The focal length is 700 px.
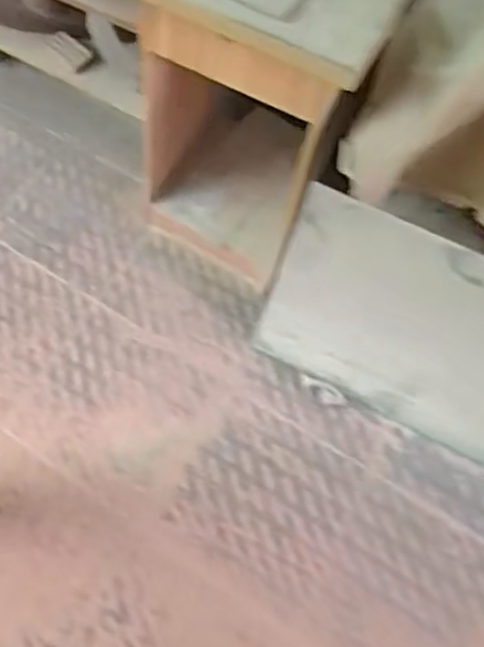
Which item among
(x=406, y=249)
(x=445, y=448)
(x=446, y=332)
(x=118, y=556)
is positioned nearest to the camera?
(x=406, y=249)

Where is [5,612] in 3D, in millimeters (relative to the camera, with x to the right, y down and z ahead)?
(-397, 465, 1238)

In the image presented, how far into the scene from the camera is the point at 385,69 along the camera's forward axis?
966mm

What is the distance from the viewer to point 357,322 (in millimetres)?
1258

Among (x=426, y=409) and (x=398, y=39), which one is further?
(x=426, y=409)

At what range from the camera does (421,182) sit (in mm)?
1109

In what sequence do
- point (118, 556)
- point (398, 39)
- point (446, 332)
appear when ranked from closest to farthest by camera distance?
point (398, 39), point (446, 332), point (118, 556)

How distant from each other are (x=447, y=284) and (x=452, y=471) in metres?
0.490

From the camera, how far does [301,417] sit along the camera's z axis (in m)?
1.457

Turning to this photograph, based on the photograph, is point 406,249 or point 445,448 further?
point 445,448

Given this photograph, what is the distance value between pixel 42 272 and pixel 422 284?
2.692 feet

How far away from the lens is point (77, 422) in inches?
54.35

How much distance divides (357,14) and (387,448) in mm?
838

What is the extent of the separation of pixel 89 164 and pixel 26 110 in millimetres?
243

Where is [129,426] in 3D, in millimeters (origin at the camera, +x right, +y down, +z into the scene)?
(-219, 186, 1386)

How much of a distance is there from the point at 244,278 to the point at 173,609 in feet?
2.107

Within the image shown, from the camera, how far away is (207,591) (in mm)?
1303

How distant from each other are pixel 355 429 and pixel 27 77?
1.167 metres

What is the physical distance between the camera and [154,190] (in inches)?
63.70

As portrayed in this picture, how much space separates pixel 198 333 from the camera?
147.9 cm

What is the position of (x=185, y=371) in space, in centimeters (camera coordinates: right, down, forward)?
(-11.8, 8.8, 146.3)

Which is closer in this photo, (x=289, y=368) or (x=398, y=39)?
(x=398, y=39)

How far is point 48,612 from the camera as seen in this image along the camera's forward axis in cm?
125.2
